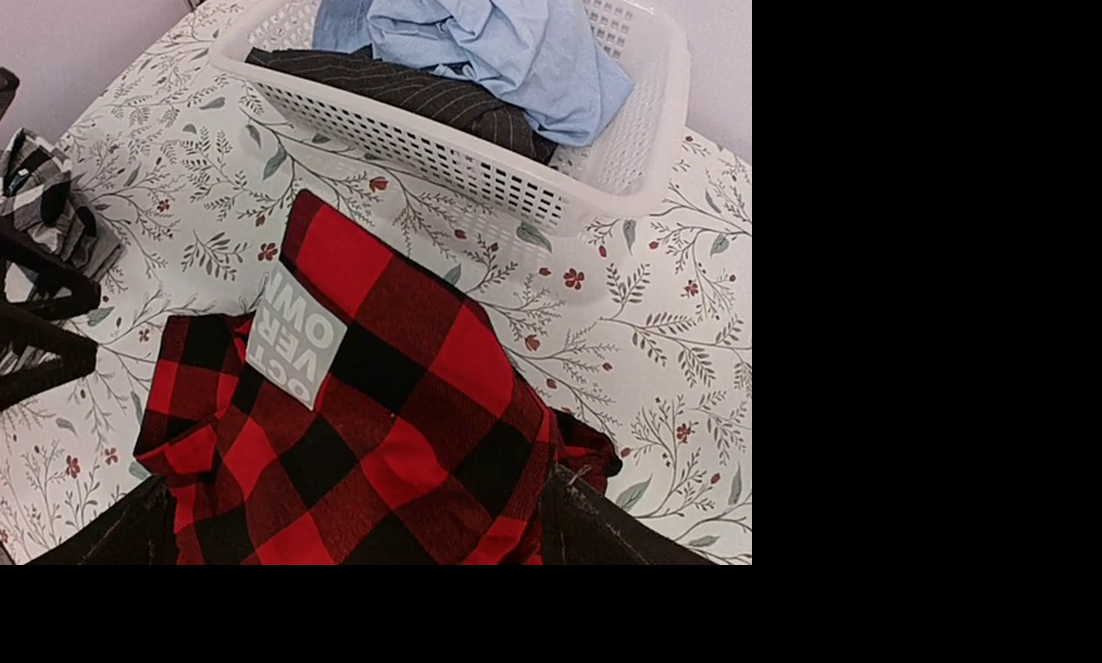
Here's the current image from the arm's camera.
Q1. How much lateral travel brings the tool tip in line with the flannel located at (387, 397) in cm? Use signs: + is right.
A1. 1.6

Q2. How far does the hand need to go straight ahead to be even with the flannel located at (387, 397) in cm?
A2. 8.8

